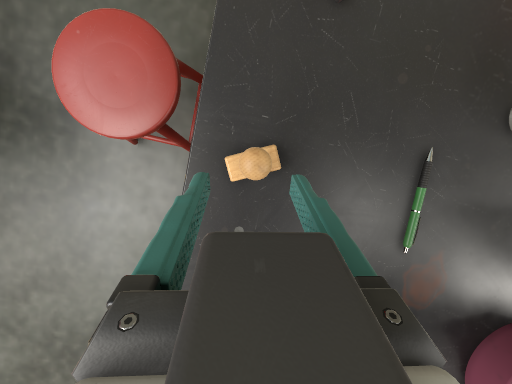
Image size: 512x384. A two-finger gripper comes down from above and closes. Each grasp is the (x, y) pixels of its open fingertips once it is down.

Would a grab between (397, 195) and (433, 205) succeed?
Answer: Yes

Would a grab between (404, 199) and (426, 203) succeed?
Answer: Yes

